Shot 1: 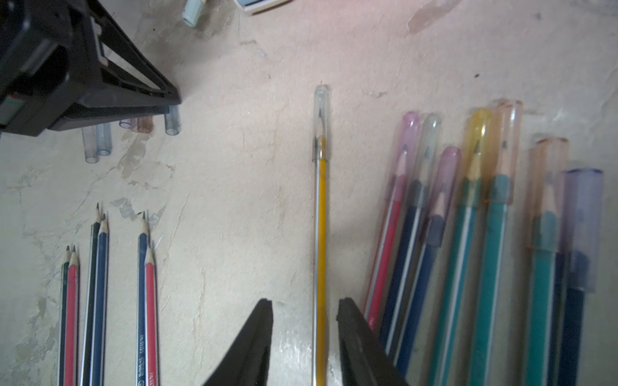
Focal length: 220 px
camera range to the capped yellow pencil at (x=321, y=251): 12.6 cm
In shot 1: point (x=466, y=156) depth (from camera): 11.1 cm
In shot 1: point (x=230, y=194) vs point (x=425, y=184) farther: Point (x=230, y=194)
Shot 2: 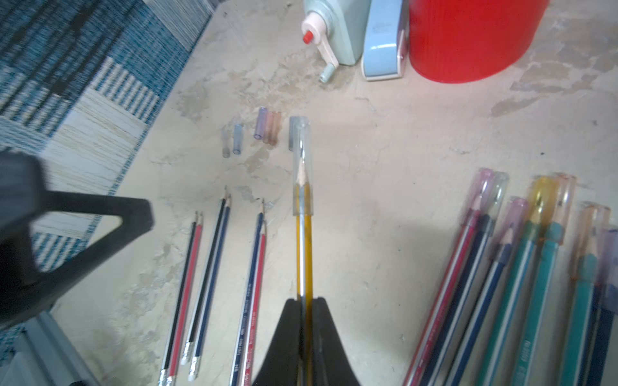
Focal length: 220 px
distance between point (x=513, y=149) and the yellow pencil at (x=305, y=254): 19.0 cm
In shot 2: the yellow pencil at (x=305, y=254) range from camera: 11.0 cm
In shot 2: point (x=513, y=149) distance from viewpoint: 17.5 cm
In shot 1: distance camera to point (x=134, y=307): 17.5 cm
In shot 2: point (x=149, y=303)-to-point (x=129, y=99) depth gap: 18.5 cm
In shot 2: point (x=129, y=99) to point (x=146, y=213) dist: 46.5 cm
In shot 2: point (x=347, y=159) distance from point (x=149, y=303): 29.7 cm
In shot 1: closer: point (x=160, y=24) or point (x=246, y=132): Point (x=246, y=132)
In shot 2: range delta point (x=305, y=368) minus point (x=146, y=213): -5.9 cm
